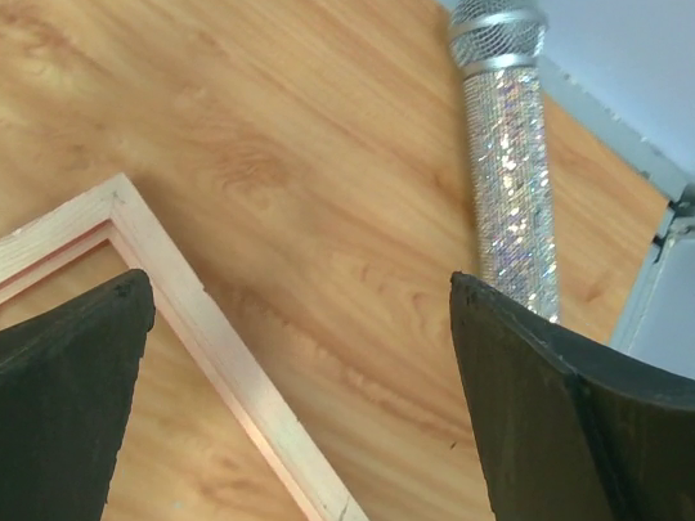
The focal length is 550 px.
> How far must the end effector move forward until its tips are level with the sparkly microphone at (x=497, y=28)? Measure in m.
Approximately 0.177 meters
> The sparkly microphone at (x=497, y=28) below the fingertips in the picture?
No
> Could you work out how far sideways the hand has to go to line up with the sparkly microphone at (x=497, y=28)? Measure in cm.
Right: 9.6 centimeters
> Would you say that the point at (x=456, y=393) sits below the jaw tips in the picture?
Yes
